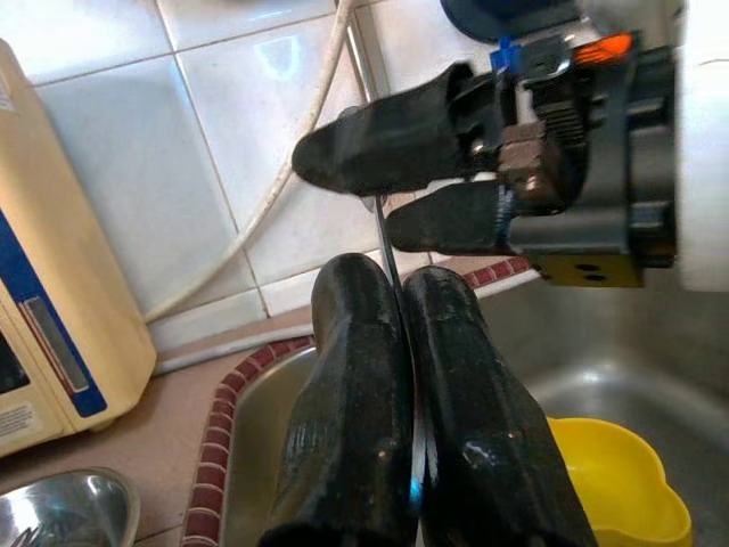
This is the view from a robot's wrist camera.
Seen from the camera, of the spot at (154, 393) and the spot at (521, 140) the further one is the spot at (154, 393).
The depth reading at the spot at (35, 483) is 23.7 cm.
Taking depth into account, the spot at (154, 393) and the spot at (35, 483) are 14.5 cm apart.
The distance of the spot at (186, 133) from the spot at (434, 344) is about 43.2 cm.
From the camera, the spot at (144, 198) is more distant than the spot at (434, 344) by 36.4 cm.
